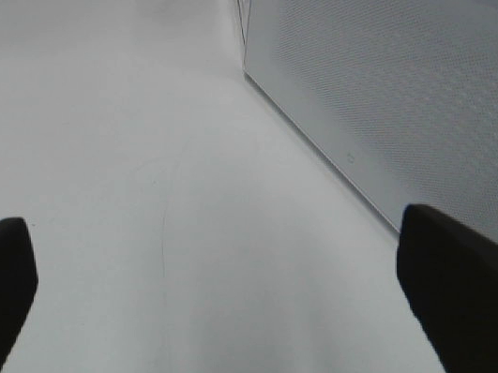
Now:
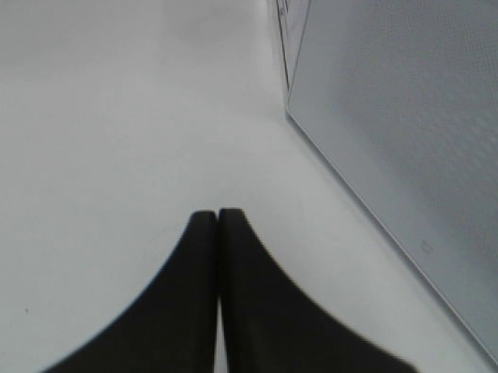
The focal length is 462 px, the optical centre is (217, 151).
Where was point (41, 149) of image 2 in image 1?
[37, 109]
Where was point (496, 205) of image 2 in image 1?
[390, 111]
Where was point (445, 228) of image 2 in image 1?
[362, 140]
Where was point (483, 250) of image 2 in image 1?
[386, 150]
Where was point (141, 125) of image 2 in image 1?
[121, 87]
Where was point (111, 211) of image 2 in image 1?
[99, 153]
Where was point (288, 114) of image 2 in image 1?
[245, 73]
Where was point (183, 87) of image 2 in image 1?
[156, 57]
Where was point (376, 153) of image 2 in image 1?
[311, 91]
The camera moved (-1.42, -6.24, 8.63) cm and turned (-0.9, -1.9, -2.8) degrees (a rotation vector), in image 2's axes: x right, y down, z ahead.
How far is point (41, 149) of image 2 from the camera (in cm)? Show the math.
In image 1: (37, 109)
Lens distortion: small
Without the rotation = (37, 109) rotated by (0.9, 1.9, 2.8) degrees = (57, 94)
Disparity in y = 94 - 149 = -55 px
Pixels from centre = 94 - 151 = -57 px
Depth = (focal length * move down - pixels from centre * move ahead) / disparity = (462 * (-6.24) - (-57) * 8.63) / (-55) = (-2882.88 - (-491.91)) / (-55) = -2390.97 / (-55) = 43.5 cm
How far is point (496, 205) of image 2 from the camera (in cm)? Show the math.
In image 1: (390, 111)
Lens distortion: small
Without the rotation = (390, 111) rotated by (0.9, 1.9, 2.8) degrees = (410, 112)
Disparity in y = 112 - 205 = -93 px
Pixels from centre = 112 - 151 = -39 px
Depth = (focal length * move down - pixels from centre * move ahead) / disparity = (462 * (-6.24) - (-39) * 8.63) / (-93) = (-2882.88 - (-336.57)) / (-93) = -2546.31 / (-93) = 27.4 cm
